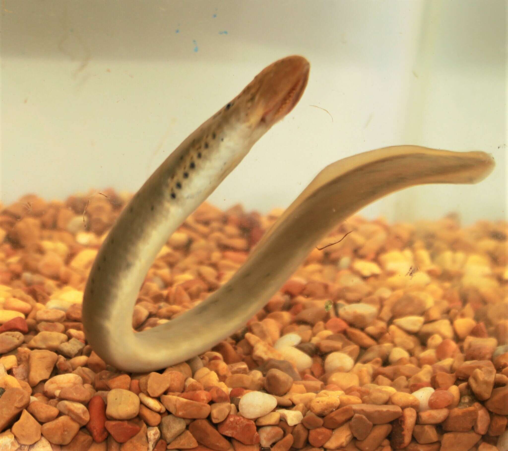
How much extra distance from the camera does the spot at (140, 64) have compared with the tan pebble at (378, 412)?
~0.075 m
How much extra distance from the camera does the white pebble at (358, 314) have compared with the red pebble at (97, 419)?
~0.056 m
How much extra distance from the camera does the spot at (336, 26) have compared with the spot at (323, 209)?
~0.061 m
How far away from the viewer does the spot at (157, 72) sit?
~0.235 m
Any idea how far the red pebble at (97, 419) is from the white pebble at (358, 314)?
~0.095 m
